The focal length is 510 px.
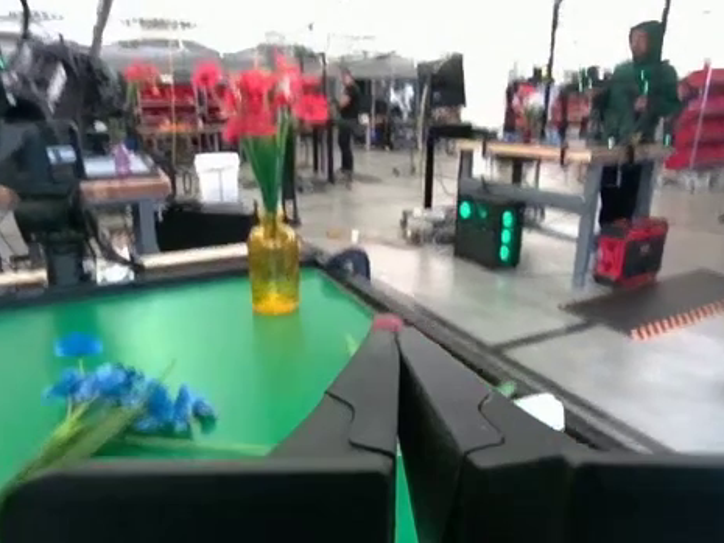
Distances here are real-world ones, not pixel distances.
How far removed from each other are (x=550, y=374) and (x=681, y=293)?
4.779 feet

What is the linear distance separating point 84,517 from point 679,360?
2.743m

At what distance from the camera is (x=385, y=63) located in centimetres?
503.4

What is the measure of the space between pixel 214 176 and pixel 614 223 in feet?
10.927

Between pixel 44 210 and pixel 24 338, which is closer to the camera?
pixel 24 338

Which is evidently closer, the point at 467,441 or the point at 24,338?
the point at 467,441

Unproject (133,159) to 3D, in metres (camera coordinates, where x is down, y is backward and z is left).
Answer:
(-0.501, -2.202, 1.025)

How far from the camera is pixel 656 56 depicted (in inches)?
128.50

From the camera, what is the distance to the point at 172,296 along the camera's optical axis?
0.697 metres

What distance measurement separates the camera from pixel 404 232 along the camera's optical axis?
4441 mm

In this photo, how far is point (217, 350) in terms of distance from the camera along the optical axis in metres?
0.541

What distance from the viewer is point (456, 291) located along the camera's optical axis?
3172 mm

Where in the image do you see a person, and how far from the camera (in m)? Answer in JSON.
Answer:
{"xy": [636, 81], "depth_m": 3.251}

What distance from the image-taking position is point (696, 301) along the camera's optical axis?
300.9 cm

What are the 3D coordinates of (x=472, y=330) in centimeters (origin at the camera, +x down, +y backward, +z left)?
(30.4, -263.0, -56.4)

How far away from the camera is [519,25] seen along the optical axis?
425.9 centimetres

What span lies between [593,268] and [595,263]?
0.170 ft

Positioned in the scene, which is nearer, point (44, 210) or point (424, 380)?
point (424, 380)
